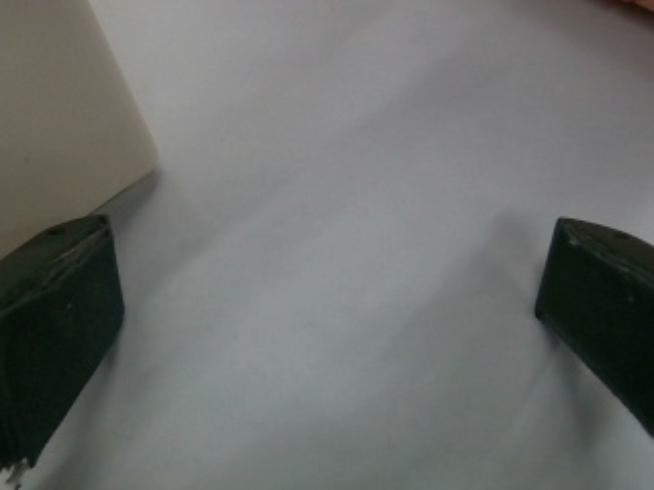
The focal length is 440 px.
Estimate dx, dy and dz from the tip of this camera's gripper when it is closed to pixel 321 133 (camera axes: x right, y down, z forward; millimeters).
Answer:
(-5, -35, 2)

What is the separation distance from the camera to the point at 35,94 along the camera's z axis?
0.072 m

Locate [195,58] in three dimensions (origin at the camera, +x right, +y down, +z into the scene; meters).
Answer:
(-0.037, -0.053, 0.122)

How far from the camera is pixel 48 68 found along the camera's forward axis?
0.071 m

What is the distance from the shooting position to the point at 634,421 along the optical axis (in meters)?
0.083

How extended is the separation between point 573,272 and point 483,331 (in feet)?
0.093

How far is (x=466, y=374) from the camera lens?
92mm

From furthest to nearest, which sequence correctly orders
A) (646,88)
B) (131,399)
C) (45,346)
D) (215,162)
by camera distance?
(646,88)
(215,162)
(131,399)
(45,346)

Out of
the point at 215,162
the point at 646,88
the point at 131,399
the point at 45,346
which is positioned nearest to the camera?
the point at 45,346

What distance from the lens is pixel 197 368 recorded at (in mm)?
87

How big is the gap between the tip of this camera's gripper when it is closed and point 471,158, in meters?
0.044

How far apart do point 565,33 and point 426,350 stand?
0.110 metres

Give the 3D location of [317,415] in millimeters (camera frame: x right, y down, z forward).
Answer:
(-2, 33, 86)

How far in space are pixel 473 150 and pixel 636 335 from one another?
66mm

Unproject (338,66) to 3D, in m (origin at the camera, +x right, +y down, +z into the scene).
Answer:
(0.003, -0.050, 0.125)

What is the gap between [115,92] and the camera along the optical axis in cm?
8.4

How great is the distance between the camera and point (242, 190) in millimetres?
106

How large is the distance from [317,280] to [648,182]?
3.51 inches

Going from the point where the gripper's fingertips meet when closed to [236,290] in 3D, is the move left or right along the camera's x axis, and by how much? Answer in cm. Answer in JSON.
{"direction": "left", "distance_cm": 2.3}

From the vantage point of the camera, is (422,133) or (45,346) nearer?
(45,346)

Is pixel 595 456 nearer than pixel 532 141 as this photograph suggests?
Yes

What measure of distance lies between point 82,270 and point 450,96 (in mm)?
102

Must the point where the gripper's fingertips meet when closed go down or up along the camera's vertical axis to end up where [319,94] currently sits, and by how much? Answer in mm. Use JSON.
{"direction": "up", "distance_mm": 47}

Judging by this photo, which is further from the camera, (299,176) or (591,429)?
(299,176)

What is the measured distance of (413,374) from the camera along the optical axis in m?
0.091

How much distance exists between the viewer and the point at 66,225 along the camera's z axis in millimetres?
80

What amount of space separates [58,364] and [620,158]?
0.135 meters
